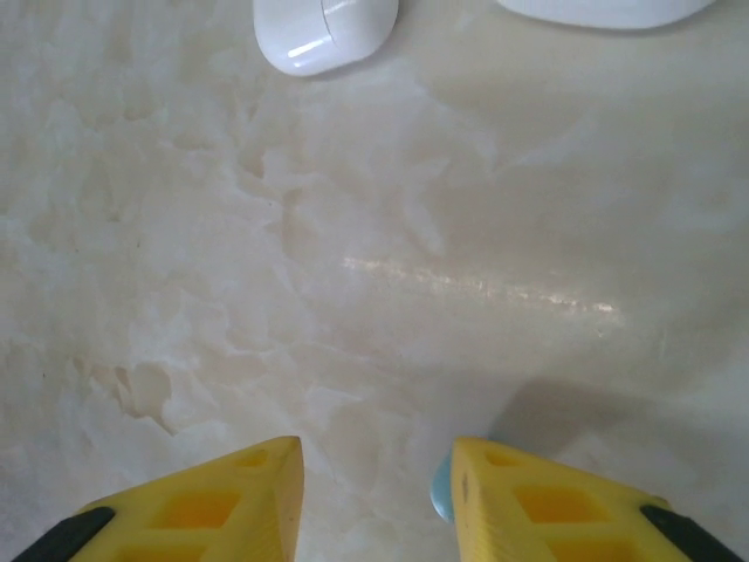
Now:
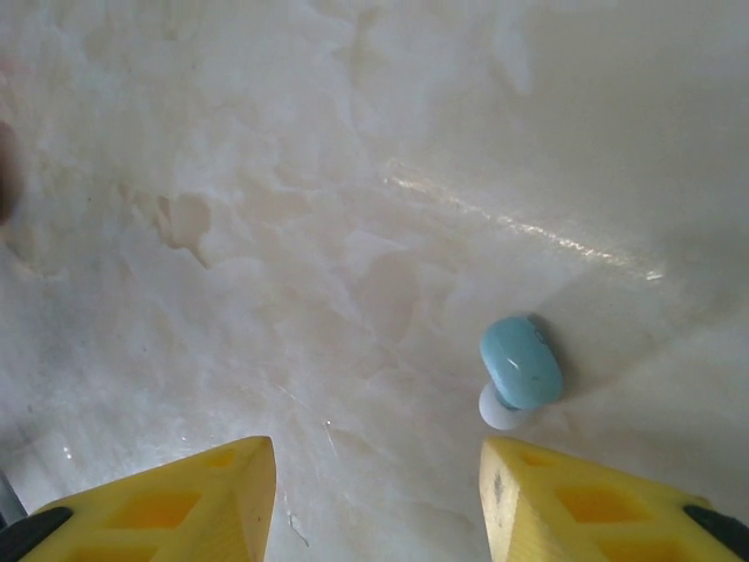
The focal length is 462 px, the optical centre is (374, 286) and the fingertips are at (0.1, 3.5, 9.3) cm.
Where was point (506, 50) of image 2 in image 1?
[415, 220]
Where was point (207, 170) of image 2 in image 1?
[162, 339]
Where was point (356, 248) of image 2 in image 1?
[315, 403]
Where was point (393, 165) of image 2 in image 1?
[336, 323]
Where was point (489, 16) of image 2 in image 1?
[396, 192]
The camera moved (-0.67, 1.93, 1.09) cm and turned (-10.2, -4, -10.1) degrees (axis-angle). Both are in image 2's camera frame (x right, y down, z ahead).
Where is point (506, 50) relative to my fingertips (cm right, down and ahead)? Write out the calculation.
Same point in image 1: (415, 220)
Lens distortion: small
Without the rotation = (415, 220) rotated by (10.2, 4, 10.1) degrees = (469, 144)
Shift in y = 144 - 50 = 94 px
Pixels from centre = 144 - 286 = -142 px
Depth = (focal length * move down - pixels from centre * move ahead) / shift = (462 * 1.93 - (-142) * 1.09) / 94 = (891.66 - (-154.78)) / 94 = 1046.44 / 94 = 11.1 cm
Right of the camera = (x - centre x) * depth / focal length = (506 - 374) * 11.1 / 462 = 3.2 cm
Down from the camera = (y - centre y) * depth / focal length = (50 - 286) * 11.1 / 462 = -5.7 cm
Offset = (right, down, depth) - fingertips = (3.2, -5.7, 11.1) - (0.1, 3.5, 9.3) = (3.1, -9.2, 1.8) cm
Is that point where the fingertips would close? no
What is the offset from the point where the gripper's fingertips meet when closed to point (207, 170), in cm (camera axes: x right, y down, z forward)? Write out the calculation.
Same point in image 1: (162, 339)
Lens distortion: small
Without the rotation = (162, 339) rotated by (10.2, 4, 10.1) degrees = (201, 222)
Shift in y = 222 - 170 = 52 px
Pixels from centre = 222 - 286 = -64 px
Depth = (focal length * move down - pixels from centre * move ahead) / shift = (462 * 1.93 - (-64) * 1.09) / 52 = (891.66 - (-69.76)) / 52 = 961.42 / 52 = 18.5 cm
Right of the camera = (x - centre x) * depth / focal length = (207 - 374) * 18.5 / 462 = -6.7 cm
Down from the camera = (y - centre y) * depth / focal length = (170 - 286) * 18.5 / 462 = -4.6 cm
Offset = (right, down, depth) - fingertips = (-6.7, -4.6, 18.5) - (0.1, 3.5, 9.3) = (-6.8, -8.1, 9.2) cm
Is that point where the fingertips would close? no
